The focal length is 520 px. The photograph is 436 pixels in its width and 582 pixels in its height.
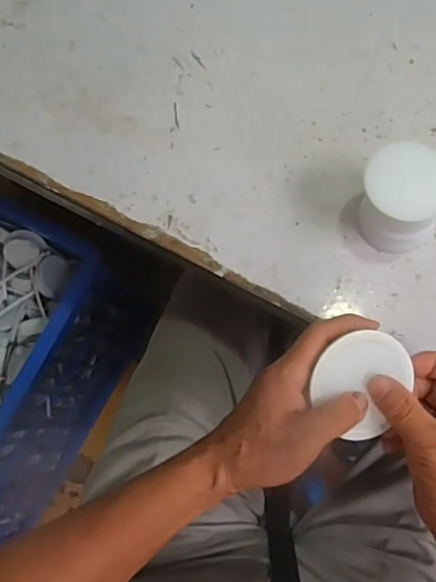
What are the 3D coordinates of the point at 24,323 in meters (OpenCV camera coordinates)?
(-0.296, 0.049, 0.849)

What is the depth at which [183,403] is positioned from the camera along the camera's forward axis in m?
0.52

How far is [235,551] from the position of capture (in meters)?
0.47

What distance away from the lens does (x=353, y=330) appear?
13.14 inches

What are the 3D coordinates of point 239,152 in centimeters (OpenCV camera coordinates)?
(2.1, -11.9, 44.2)

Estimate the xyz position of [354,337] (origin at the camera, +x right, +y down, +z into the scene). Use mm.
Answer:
(91, 30, 333)

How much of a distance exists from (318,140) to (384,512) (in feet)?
1.11

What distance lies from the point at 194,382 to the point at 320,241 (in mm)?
205

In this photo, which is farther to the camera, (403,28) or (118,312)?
(118,312)

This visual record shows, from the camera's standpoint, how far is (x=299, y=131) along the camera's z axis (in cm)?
44.1

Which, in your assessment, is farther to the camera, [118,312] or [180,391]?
[118,312]

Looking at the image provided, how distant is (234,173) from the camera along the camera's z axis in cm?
43.8

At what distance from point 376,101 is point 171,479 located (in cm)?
34.8

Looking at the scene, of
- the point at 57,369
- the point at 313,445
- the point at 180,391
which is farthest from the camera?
the point at 57,369

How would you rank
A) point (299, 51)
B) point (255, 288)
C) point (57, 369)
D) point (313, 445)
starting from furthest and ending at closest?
1. point (57, 369)
2. point (299, 51)
3. point (255, 288)
4. point (313, 445)

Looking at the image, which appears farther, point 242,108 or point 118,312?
point 118,312

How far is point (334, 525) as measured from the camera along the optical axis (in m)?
0.49

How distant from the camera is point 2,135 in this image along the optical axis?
0.47 meters

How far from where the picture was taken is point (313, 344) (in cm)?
33.1

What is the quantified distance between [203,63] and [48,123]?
147mm

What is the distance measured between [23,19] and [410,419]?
484 millimetres

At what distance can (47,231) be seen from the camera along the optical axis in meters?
0.86

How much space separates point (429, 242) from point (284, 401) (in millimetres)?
191
